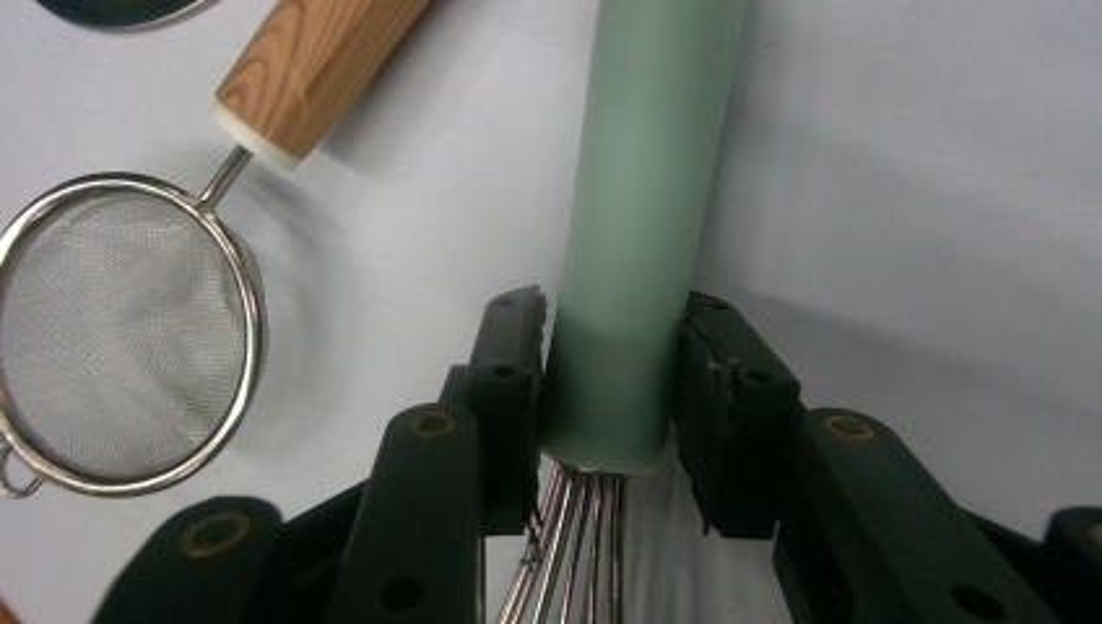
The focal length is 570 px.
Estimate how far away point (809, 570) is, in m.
0.07
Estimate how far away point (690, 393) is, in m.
0.09
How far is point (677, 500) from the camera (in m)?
0.11
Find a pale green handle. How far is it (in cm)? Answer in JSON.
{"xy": [635, 222], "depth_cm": 8.4}
